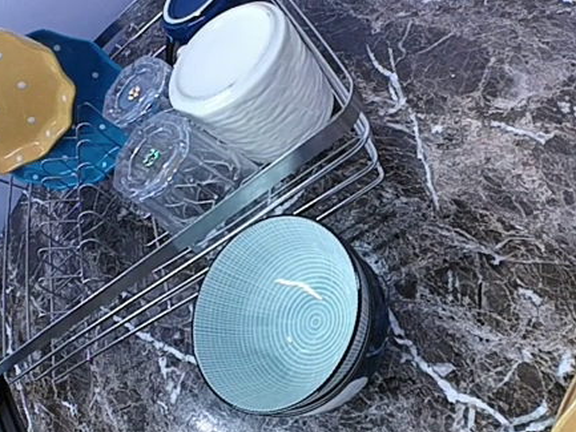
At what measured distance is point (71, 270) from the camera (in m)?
0.49

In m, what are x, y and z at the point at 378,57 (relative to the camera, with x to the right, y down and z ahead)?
(0.080, -0.135, 0.373)

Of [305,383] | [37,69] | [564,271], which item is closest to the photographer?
[305,383]

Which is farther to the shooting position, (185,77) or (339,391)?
(185,77)

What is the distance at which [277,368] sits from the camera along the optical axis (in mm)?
241

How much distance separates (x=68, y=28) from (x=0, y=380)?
0.56 m

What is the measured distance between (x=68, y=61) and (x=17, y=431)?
42.9cm

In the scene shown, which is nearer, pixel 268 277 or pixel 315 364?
pixel 315 364

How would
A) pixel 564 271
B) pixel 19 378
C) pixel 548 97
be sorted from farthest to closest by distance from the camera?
pixel 19 378
pixel 548 97
pixel 564 271

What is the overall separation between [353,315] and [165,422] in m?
0.22

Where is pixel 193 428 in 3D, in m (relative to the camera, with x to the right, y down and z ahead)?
(-0.070, 0.166, 0.323)

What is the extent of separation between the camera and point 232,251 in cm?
27.5

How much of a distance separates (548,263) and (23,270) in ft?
1.99

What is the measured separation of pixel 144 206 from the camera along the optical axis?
28.7 centimetres

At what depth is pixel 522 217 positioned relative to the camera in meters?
0.27

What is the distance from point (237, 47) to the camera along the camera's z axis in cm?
28.8

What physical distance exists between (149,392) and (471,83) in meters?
0.36

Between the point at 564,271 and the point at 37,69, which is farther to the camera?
the point at 37,69

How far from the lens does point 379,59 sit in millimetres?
373

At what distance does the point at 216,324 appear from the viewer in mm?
270

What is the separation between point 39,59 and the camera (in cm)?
34.4

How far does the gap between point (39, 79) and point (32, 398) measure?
0.35 metres

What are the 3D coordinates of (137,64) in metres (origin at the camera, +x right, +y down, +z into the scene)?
(-0.120, -0.126, 0.346)
